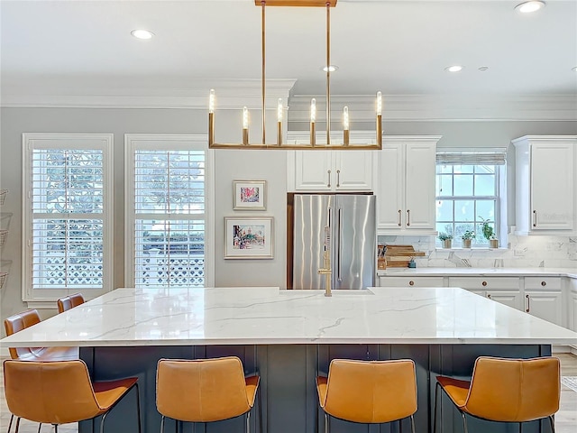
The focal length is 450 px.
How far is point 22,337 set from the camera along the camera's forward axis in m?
2.08

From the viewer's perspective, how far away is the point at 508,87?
452cm

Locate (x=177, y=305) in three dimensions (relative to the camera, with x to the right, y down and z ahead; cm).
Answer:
(-69, 55, 279)

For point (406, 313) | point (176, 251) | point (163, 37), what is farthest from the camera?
point (176, 251)

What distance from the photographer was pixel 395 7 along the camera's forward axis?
9.12 feet

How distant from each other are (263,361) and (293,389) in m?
0.21

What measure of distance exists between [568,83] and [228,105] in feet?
10.8

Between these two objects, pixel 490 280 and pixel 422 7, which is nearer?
pixel 422 7

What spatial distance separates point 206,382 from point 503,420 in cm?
128

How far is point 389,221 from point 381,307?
6.98 ft

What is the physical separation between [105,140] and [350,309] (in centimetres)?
311

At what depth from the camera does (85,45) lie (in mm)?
3426

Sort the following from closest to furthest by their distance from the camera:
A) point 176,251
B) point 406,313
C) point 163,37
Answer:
point 406,313 → point 163,37 → point 176,251

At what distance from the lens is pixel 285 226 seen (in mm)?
4484

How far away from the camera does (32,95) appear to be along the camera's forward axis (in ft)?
14.6

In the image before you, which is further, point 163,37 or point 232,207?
point 232,207

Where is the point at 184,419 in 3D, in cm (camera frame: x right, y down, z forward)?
(-44, 87, 194)

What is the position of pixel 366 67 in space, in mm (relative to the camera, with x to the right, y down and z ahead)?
(669, -1279, 3893)

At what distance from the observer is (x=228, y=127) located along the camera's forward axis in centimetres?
447

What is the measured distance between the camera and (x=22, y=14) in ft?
9.53

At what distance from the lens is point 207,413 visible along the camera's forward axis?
1.91 metres

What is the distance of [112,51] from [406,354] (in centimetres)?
308
